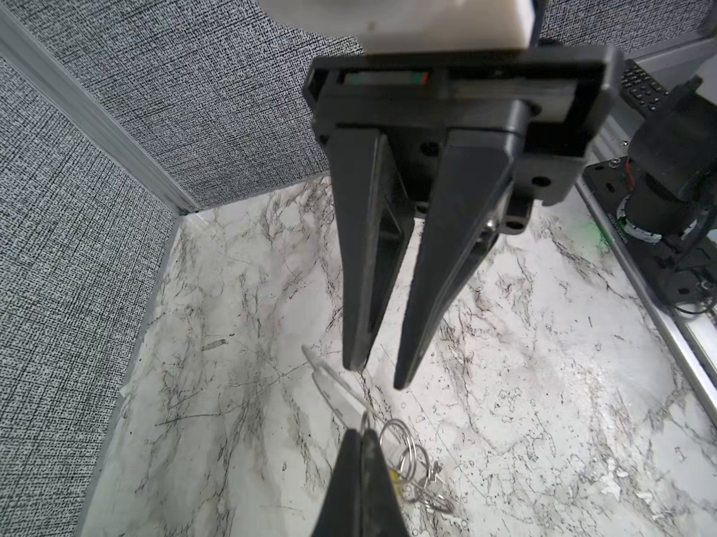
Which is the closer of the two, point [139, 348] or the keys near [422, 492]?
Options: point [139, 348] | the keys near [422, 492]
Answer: the keys near [422, 492]
